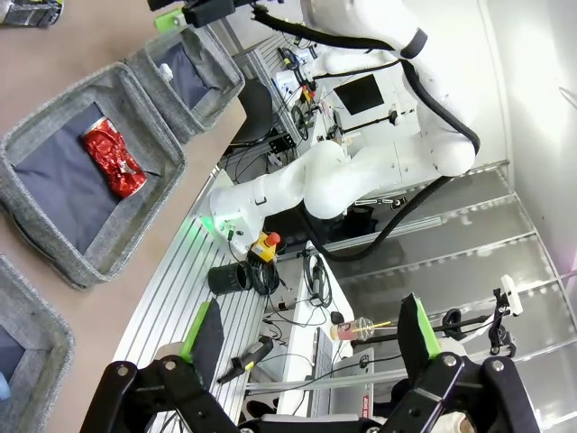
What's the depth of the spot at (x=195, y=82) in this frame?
73.8 centimeters or so.
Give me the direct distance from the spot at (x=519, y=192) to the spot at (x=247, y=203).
343.6 centimeters or so.
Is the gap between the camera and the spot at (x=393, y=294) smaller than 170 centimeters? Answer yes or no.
No.
